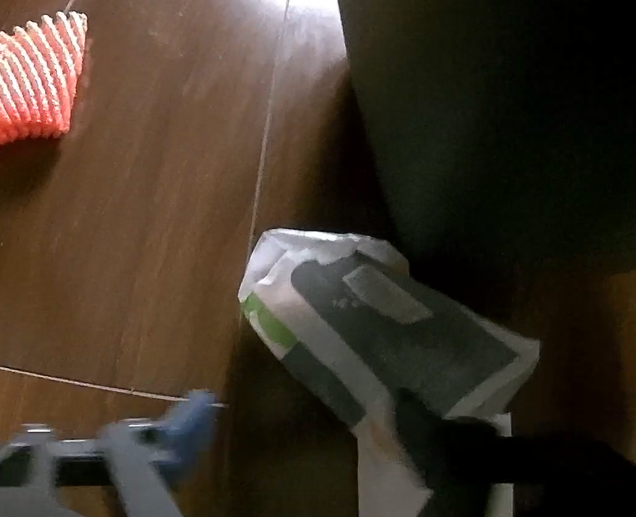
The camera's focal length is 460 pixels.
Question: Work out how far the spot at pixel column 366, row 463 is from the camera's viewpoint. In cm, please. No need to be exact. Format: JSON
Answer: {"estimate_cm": 19}

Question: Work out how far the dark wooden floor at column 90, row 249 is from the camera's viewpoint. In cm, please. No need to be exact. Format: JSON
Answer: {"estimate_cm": 19}

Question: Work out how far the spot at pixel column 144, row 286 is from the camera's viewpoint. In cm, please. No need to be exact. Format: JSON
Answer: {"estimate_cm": 19}

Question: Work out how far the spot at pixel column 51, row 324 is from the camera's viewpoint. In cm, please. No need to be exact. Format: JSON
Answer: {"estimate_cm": 18}

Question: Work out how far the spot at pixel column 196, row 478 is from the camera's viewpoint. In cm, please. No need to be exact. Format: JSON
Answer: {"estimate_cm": 17}

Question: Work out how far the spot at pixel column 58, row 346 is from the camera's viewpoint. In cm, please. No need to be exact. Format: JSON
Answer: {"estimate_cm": 17}

